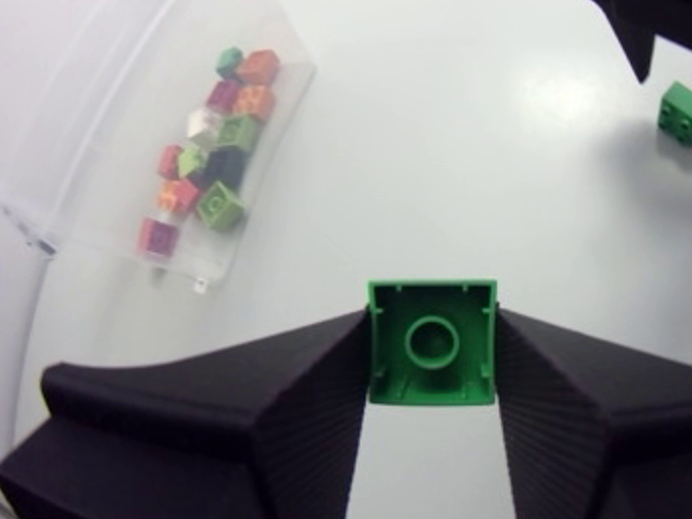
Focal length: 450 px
> How far off is the green duplo brick @ (432,348) from whoever took this picture (millimetres)? A rough figure will do.
The camera is 108 mm from the green duplo brick @ (432,348).
> How far off is pixel (426,26) from whoever took this picture (millimetres)? A rough figure will do.
The camera is 364 mm from pixel (426,26).
> How far off is pixel (514,175) from whoever took this picture (millimetres)? A rough figure will do.
The camera is 286 mm from pixel (514,175).
> How far off is pixel (512,8) from whoever took this picture (millimetres)? A rough figure will do.
The camera is 326 mm from pixel (512,8).
> How far off is pixel (689,323) from whoever took this picture (millimetres)? A rough figure will do.
The camera is 206 mm from pixel (689,323).
> How far off is pixel (291,40) from whoever took this picture (millimetres)? A rough figure will do.
The camera is 369 mm from pixel (291,40).
